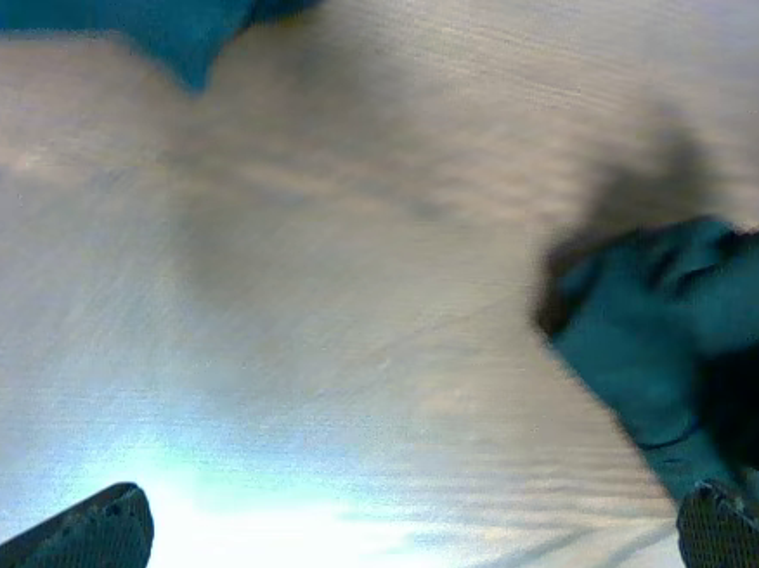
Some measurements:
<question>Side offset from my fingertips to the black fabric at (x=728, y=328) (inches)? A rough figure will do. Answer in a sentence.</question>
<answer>It comes to 6 in to the right.</answer>
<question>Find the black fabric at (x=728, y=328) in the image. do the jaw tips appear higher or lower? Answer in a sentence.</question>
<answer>In the image, the jaw tips appear lower than the black fabric at (x=728, y=328).</answer>
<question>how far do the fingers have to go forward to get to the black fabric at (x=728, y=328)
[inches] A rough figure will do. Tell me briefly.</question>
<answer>7 in more.</answer>
